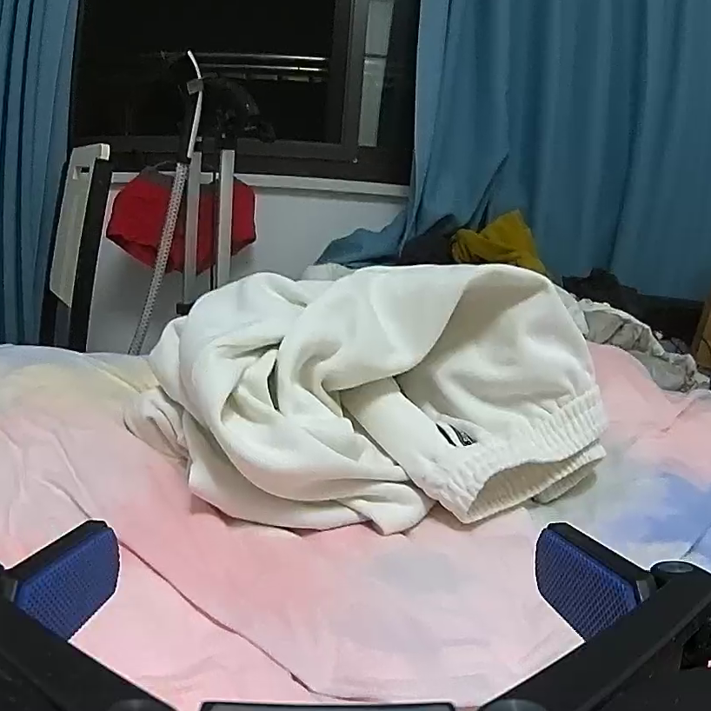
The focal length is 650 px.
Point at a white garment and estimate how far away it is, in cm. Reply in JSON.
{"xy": [382, 392], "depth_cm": 55.8}
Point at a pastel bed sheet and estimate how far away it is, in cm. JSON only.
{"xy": [10, 448], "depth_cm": 55.4}
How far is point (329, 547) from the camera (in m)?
0.465
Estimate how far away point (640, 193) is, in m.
1.751
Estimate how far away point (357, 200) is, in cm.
182.0
